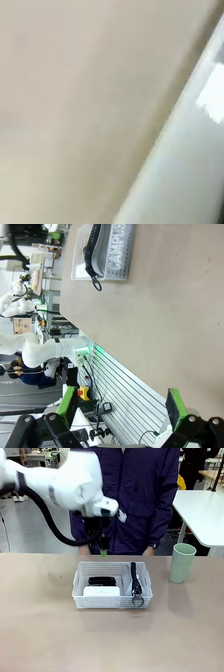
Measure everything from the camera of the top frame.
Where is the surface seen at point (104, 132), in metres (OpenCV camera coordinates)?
(-0.006, 0.015, 0.304)

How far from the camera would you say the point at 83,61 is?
302 mm

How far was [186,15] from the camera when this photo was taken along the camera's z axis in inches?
11.39

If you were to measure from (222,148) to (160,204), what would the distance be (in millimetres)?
64

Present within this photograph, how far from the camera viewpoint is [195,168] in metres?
0.297

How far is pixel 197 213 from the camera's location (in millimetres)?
299

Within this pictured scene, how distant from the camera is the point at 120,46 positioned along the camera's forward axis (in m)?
0.298

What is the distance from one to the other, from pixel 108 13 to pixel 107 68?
1.59 inches

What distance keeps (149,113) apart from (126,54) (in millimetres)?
46

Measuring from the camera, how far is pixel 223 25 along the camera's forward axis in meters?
0.219

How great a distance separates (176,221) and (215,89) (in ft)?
0.344

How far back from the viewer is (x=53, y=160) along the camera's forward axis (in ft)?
1.018

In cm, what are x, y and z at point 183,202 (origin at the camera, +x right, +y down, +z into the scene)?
(5.5, 6.8, 29.9)

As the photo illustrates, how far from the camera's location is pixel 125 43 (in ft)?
0.976

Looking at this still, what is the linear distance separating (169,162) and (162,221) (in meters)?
0.046

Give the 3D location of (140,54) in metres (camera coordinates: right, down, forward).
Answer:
(0.020, -0.043, 0.297)

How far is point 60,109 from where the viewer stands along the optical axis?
307 millimetres

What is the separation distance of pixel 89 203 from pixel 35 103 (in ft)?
0.289
